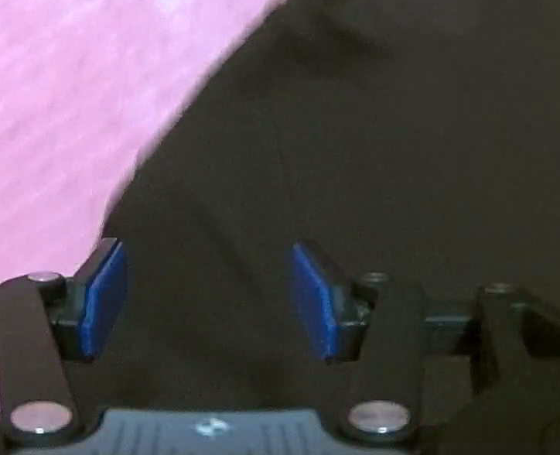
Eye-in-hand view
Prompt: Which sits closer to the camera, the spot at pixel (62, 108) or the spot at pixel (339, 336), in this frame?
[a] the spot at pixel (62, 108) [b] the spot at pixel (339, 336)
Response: [b] the spot at pixel (339, 336)

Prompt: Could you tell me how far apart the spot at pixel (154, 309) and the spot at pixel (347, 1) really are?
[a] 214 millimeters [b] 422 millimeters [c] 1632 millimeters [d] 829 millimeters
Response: [a] 214 millimeters

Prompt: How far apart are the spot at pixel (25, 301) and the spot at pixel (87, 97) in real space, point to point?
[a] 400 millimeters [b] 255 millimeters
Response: [b] 255 millimeters

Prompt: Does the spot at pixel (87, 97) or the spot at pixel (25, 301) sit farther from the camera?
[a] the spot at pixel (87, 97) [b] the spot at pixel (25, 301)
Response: [a] the spot at pixel (87, 97)

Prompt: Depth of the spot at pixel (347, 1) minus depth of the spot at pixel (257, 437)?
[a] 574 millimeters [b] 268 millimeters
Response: [b] 268 millimeters

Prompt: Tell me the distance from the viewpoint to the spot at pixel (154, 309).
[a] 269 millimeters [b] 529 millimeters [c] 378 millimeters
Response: [a] 269 millimeters

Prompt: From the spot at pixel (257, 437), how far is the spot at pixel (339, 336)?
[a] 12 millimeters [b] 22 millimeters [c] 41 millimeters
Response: [c] 41 millimeters

